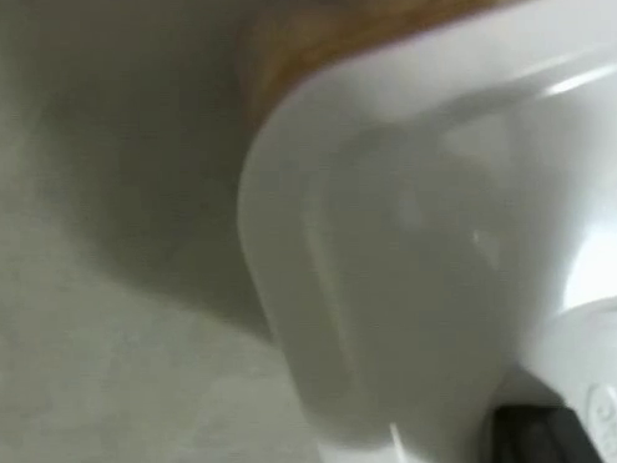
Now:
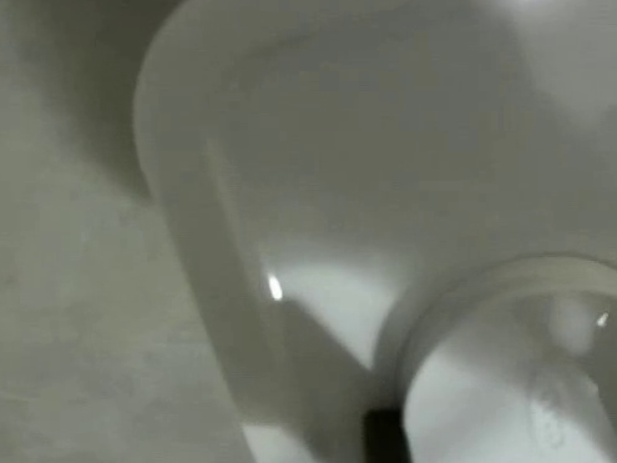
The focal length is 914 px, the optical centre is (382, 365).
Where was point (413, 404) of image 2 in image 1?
moved
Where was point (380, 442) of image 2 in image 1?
moved
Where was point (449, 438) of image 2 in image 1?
out of view
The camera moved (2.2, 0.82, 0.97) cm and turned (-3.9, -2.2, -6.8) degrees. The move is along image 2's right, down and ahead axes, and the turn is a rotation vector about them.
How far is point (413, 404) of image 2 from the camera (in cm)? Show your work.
In image 1: it moved, so can't triangulate
Estimated depth ≈ 15.6 cm
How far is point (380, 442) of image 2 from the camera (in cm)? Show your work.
In image 1: it moved, so can't triangulate
Estimated depth ≈ 15.1 cm
